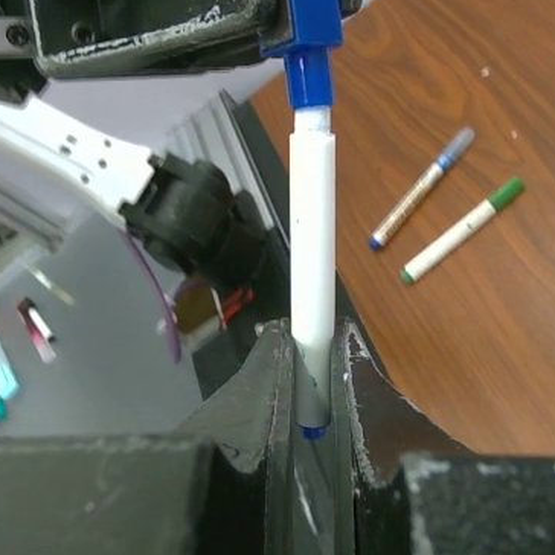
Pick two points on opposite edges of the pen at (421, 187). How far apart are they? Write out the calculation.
Physical size ≈ 13.8 cm
Edges: (371, 247), (471, 130)
Apparent size = √((471 − 371)² + (247 − 130)²) = 154 px
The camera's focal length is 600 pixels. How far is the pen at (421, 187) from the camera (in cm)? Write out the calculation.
Depth = focal length × physical size / apparent size = 600 × 13.8 / 154 = 53.8 cm
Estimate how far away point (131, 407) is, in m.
0.584
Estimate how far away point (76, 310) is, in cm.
71.0
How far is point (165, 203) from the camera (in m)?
0.478
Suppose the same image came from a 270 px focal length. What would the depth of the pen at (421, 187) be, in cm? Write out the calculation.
Depth = focal length × physical size / apparent size = 270 × 13.8 / 154 = 24.2 cm
